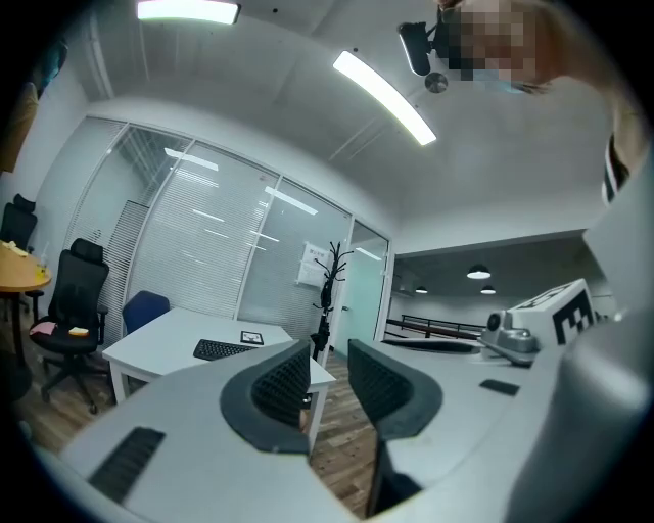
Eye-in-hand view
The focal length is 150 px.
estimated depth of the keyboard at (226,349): 0.594 m
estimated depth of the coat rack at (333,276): 1.497 m
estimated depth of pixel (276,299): 1.458 m
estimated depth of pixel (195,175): 1.103 m
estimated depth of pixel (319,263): 1.706 m
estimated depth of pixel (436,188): 2.080 m
